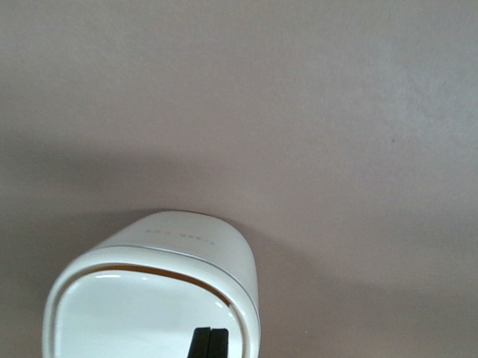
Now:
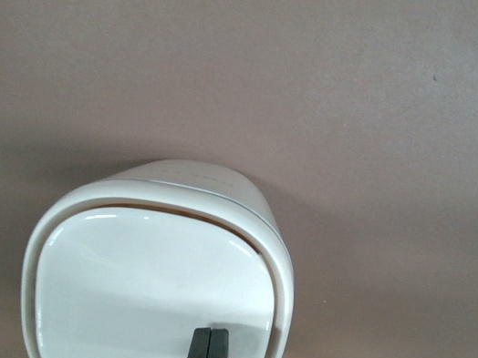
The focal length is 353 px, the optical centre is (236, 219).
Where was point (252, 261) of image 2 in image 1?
[225, 312]
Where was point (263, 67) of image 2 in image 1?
[245, 133]
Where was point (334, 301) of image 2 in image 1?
[314, 331]
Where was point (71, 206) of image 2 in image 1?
[83, 268]
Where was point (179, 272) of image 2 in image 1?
[168, 320]
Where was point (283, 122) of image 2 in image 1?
[264, 178]
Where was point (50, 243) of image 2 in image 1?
[68, 297]
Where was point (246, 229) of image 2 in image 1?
[220, 286]
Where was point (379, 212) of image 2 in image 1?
[350, 253]
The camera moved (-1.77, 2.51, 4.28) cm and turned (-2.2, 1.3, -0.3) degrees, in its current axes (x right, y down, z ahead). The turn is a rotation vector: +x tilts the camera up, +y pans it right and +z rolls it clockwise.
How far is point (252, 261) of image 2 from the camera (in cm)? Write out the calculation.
Match in image 1: (225, 312)
Lens distortion: small
Without the rotation = (225, 312) rotated by (2.2, -1.3, 0.3) degrees = (217, 298)
Parallax in y = 298 - 261 = 37 px
Pixels from centre = 298 - 219 = 79 px
Depth = (focal length * move down - pixels from centre * move ahead) / parallax = (353 * 2.51 - 79 * 4.28) / 37 = (886.03 - 338.12) / 37 = 547.91 / 37 = 14.8 cm
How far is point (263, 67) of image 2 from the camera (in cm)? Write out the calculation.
Match in image 1: (245, 133)
Lens distortion: small
Without the rotation = (245, 133) rotated by (2.2, -1.3, 0.3) degrees = (238, 119)
Parallax in y = 119 - 67 = 52 px
Pixels from centre = 119 - 219 = -100 px
Depth = (focal length * move down - pixels from centre * move ahead) / parallax = (353 * 2.51 - (-100) * 4.28) / 52 = (886.03 - (-428)) / 52 = 1314.03 / 52 = 25.3 cm
